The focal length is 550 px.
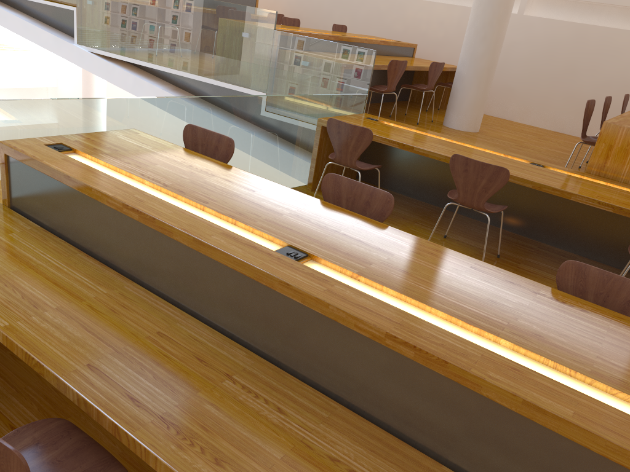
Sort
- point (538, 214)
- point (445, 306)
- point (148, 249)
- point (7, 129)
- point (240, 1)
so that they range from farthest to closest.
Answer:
point (240, 1) > point (538, 214) > point (7, 129) > point (148, 249) > point (445, 306)

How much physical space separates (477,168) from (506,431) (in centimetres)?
226

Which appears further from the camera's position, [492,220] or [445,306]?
[492,220]

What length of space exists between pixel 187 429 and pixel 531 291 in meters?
1.24

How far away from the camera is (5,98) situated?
13409 mm

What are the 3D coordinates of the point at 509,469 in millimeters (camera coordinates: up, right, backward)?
(-611, 507, -1424)

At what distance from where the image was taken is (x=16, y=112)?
104 inches

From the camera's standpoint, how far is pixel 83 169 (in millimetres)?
2365

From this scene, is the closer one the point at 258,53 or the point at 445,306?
the point at 445,306

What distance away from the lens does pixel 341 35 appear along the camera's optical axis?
6.55m

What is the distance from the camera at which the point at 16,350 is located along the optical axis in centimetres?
172

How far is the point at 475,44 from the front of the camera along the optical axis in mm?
5960

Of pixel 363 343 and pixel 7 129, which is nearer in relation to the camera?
pixel 363 343

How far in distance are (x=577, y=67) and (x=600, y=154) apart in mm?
3820

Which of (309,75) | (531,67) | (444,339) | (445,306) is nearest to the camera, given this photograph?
(444,339)

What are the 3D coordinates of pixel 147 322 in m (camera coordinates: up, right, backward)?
(-0.31, -0.59, -1.93)

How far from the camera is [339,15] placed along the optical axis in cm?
890

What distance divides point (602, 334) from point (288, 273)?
39.6 inches

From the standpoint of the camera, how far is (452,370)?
144cm

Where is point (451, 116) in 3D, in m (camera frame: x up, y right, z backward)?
(1.38, 1.58, -6.31)

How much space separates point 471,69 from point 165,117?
3964 mm

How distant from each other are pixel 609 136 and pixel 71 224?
3.56 metres

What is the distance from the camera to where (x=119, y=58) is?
6.33 meters
